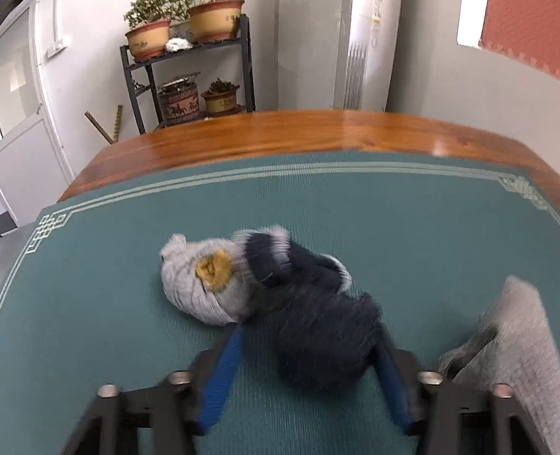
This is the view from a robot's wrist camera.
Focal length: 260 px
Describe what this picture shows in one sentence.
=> A gripper reaches toward a dark bundle of fabric beside a light grey one on a table with a green covering, with potted plants on a black stand in the background.
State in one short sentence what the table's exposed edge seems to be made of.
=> It seems to be made of polished wood.
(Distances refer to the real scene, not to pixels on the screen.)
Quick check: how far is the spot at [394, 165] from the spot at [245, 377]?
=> Roughly 0.235 metres.
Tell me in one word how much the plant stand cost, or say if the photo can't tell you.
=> Unknown
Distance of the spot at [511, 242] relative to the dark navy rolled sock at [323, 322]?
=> 0.195 metres
